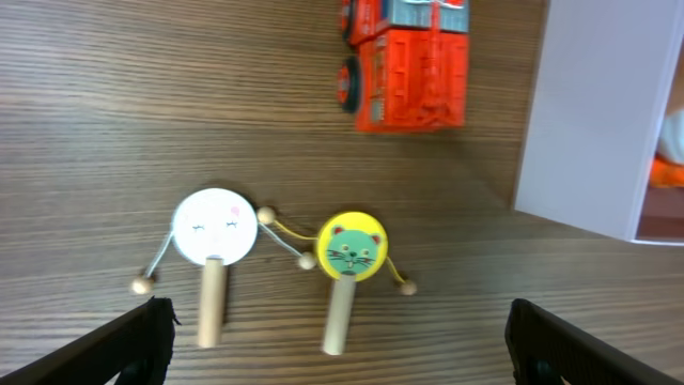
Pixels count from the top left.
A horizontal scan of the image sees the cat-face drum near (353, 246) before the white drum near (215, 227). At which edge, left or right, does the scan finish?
left

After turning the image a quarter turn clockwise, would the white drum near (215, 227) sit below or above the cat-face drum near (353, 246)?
above

